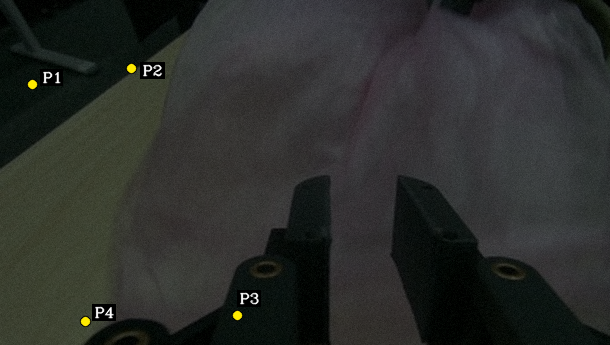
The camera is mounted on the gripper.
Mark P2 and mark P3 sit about 2.00 m from each other.
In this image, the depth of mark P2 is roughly 1.83 m.
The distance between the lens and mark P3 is 0.06 m.
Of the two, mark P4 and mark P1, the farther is mark P1.
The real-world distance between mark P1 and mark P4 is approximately 1.85 m.
